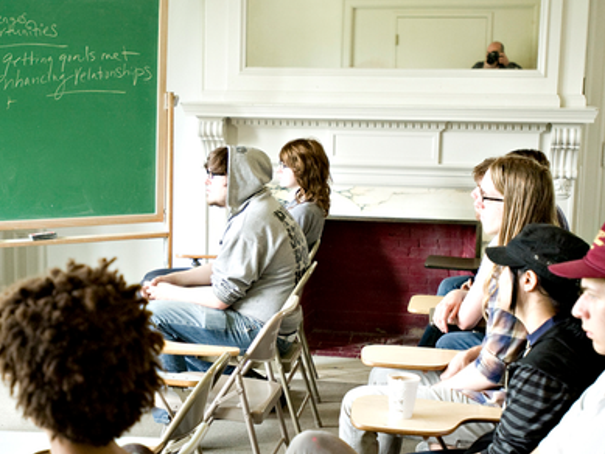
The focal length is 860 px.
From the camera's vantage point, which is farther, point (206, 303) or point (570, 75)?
point (570, 75)

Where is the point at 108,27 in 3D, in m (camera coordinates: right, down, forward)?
(-0.98, -1.00, 4.32)

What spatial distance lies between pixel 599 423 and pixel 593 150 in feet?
14.5

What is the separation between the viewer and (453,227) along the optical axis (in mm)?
5393

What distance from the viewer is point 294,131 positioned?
5185 mm

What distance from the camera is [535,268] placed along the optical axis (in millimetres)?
2109

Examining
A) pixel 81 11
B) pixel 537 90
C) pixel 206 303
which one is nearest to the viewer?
pixel 206 303

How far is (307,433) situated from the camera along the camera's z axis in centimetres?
183

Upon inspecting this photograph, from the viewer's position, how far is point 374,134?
5124mm

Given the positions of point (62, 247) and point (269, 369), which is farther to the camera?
point (62, 247)

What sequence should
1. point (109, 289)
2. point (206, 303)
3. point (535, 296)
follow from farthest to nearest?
point (206, 303)
point (535, 296)
point (109, 289)

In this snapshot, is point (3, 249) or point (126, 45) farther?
point (3, 249)

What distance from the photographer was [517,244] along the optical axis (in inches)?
84.7

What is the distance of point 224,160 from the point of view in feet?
11.4

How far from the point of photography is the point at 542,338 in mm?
2038

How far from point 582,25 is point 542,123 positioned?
0.59m

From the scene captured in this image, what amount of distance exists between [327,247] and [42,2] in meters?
2.35

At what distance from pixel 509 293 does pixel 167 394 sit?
1.94 metres

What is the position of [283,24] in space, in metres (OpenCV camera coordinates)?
(-0.12, -1.23, 5.36)

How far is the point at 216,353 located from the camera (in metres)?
2.79

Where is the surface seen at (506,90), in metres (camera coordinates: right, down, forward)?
(1.14, -0.77, 5.11)

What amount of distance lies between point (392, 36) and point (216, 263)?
2.56 m

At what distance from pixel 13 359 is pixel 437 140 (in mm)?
4210
